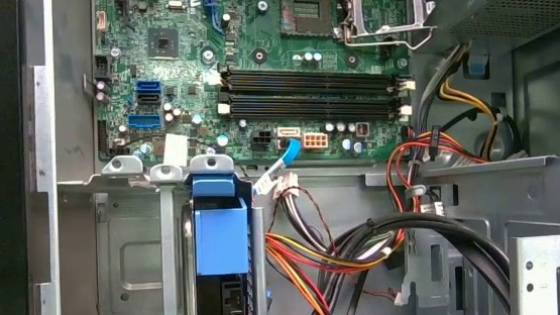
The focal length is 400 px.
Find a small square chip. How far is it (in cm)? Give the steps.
Position in the image: (162, 38)
Edges: (148, 43), (178, 43)
Size in the image = 178 − 148 = 30 px
Actual size ≈ 2.1 cm
Distance from the camera = focal length × actual size ÷ size in the image = 400 × 2.1 ÷ 30 = 28.0 cm
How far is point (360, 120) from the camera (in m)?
0.321
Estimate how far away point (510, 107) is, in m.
0.361
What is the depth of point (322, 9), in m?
0.317
